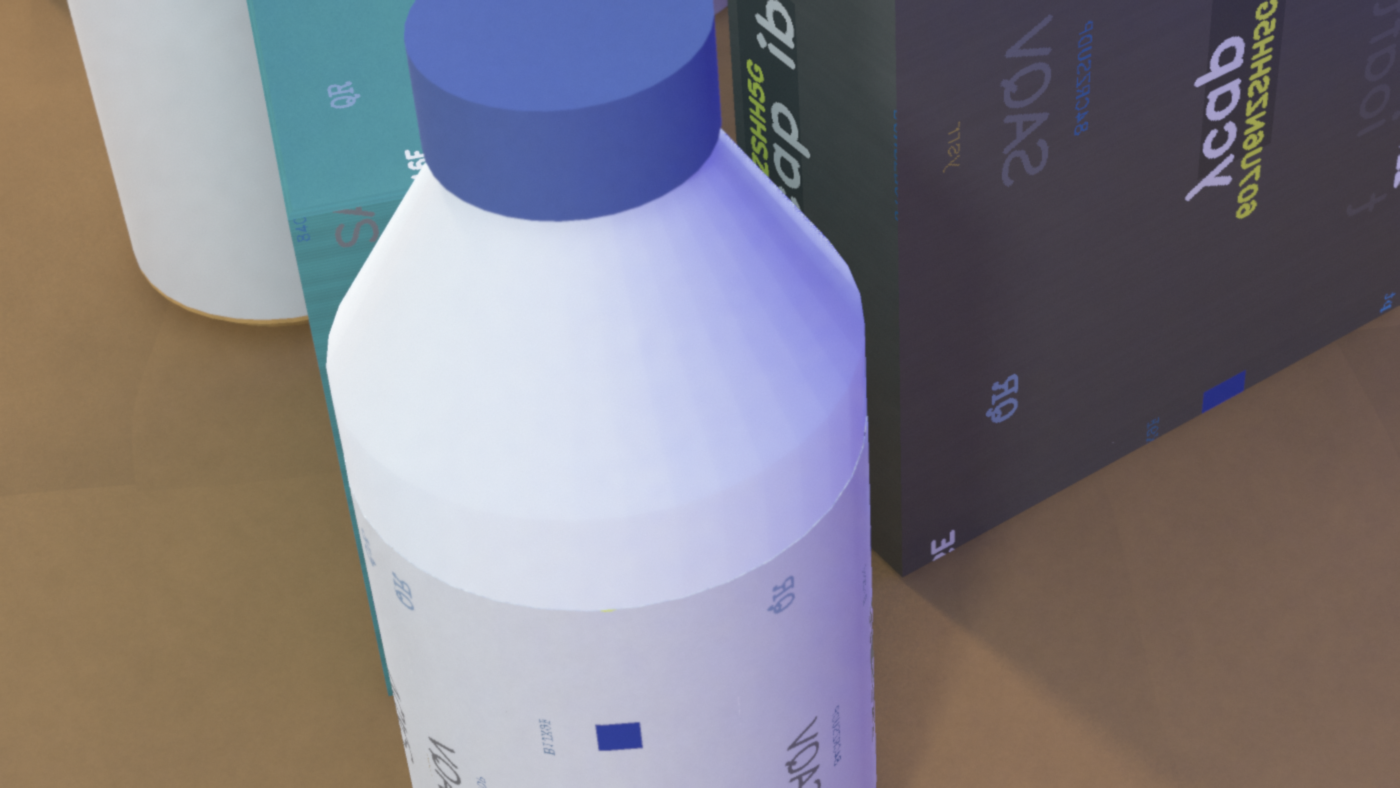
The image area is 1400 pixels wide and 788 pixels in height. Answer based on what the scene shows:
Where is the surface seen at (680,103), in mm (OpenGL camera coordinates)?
(-2, 27, -248)

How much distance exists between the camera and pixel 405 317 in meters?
0.263

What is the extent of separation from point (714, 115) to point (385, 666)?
12.9cm

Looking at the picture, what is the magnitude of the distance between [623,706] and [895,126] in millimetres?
85

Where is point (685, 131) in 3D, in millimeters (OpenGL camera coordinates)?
(-1, 25, -250)

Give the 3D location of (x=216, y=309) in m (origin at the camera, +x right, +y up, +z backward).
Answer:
(-0.077, 0.013, -0.418)

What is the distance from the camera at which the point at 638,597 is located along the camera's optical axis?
0.872 feet

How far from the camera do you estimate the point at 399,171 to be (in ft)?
1.018

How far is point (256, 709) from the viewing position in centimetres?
36.3

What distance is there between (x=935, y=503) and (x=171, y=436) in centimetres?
12.1

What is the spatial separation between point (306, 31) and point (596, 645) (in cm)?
10.3

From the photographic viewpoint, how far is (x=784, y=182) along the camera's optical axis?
13.85 inches

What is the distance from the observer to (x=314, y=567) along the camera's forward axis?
0.383m

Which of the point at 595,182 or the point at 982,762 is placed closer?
the point at 595,182

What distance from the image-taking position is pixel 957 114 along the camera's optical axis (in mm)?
325

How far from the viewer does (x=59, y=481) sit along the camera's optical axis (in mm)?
400

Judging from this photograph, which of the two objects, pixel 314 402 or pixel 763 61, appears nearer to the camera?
pixel 763 61

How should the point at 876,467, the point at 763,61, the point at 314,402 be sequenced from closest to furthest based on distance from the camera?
the point at 763,61, the point at 876,467, the point at 314,402

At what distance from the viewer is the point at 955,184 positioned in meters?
0.332

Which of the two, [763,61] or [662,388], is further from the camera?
[763,61]

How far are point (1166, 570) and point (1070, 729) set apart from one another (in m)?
0.033

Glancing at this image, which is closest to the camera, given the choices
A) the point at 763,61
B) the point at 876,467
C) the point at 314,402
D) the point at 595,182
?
the point at 595,182

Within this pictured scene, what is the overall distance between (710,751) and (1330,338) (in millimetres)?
160
